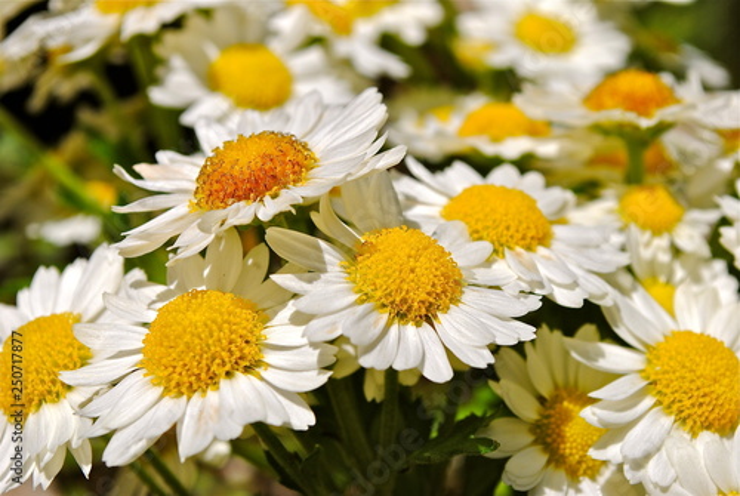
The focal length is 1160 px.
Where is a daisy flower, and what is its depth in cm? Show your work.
Pixel: (256, 169)
Edges: (117, 243), (384, 119)
Apparent span = sqrt((384 - 117)^2 + (243 - 119)^2) = 294 px
Physical span ≈ 4.4 cm
Depth = focal length * physical span / apparent span = 1160 * 4.4 / 294 = 17.4 cm
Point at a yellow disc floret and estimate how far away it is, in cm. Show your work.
Pixel: (203, 342)
Edges: (142, 367), (264, 314)
Apparent span = sqrt((264 - 142)^2 + (367 - 314)^2) = 133 px
Physical span ≈ 1.9 cm
Depth = focal length * physical span / apparent span = 1160 * 1.9 / 133 = 16.6 cm
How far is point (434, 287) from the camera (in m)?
0.17
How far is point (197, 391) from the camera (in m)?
0.16
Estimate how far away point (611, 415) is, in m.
0.17
